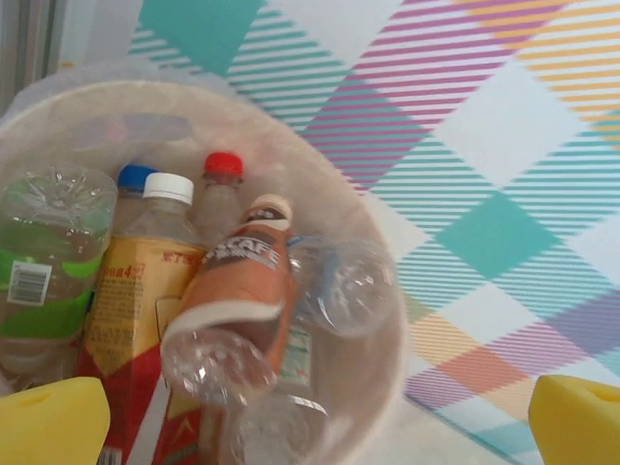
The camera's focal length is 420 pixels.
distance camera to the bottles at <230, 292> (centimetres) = 20.3
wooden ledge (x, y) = Not in view
